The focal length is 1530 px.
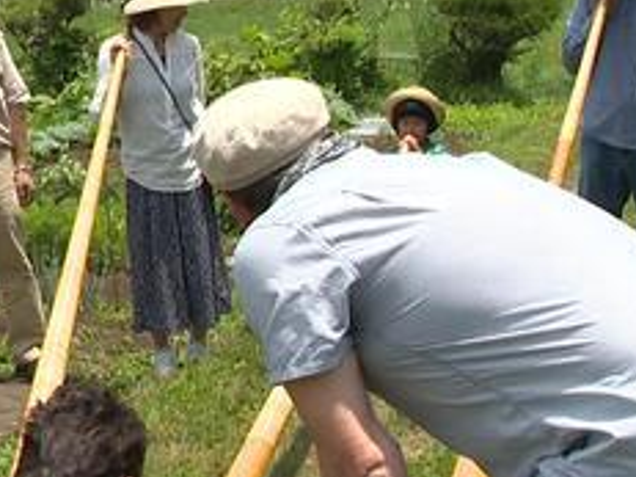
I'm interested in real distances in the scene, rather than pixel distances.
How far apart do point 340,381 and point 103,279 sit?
19.3ft

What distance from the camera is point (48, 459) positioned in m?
2.49

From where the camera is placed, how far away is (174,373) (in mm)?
6244

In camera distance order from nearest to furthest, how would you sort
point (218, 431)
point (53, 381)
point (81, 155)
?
1. point (53, 381)
2. point (218, 431)
3. point (81, 155)

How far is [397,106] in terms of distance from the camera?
224 inches

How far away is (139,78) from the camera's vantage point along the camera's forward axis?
6.04 meters

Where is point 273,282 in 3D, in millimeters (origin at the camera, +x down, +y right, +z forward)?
(62, -62, 2169)

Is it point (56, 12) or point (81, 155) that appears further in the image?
point (56, 12)

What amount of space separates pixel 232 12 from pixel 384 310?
27.5m

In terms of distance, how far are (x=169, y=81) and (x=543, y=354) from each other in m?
4.06

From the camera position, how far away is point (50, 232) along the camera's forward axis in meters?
8.08

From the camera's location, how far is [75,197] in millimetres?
9201

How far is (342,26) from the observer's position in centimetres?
1407

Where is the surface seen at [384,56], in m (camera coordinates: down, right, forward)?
(-2.11, 0.77, 17.87)

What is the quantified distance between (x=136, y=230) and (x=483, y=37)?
10.0 meters

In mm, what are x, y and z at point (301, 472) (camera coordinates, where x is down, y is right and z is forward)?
(807, -57, 5271)

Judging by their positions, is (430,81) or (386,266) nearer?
(386,266)

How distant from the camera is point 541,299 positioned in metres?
2.14

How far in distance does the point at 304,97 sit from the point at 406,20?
19848 mm

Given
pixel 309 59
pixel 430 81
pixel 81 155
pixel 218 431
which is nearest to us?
pixel 218 431

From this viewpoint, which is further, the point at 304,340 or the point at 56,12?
the point at 56,12

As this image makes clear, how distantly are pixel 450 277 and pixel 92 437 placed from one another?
0.71 m

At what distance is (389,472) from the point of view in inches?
86.9
